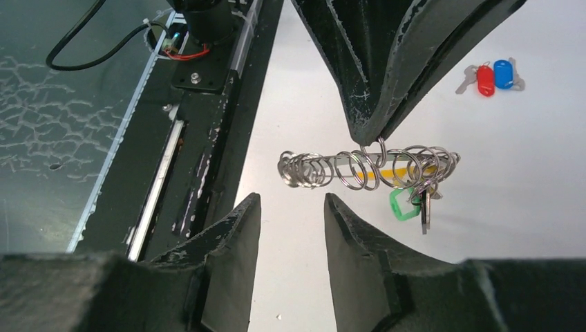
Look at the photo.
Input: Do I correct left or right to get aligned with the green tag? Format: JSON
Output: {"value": "right"}
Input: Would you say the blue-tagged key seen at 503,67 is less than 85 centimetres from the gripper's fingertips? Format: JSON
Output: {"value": true}
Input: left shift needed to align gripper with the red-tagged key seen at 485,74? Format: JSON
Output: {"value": false}
